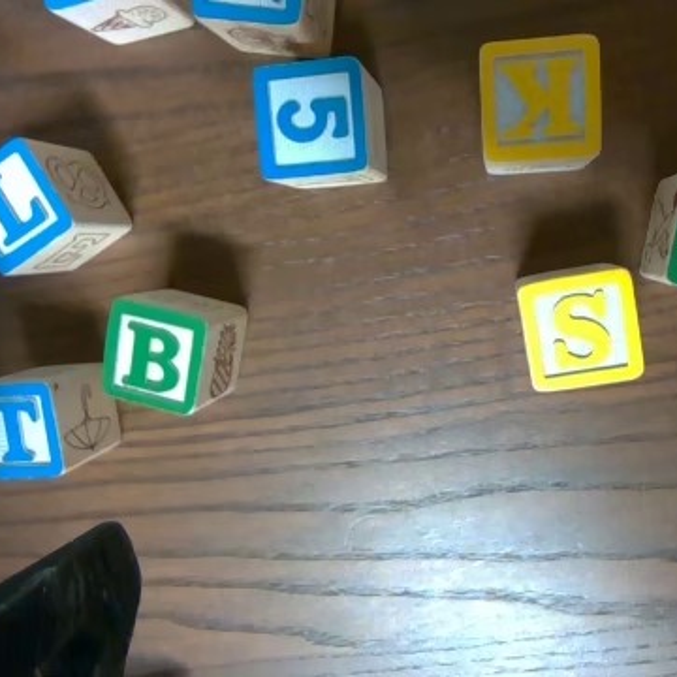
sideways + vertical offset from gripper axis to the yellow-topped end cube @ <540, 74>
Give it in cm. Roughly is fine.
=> right by 3cm, then up by 7cm
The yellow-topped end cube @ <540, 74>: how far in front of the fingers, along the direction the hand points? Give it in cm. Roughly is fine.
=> 10cm
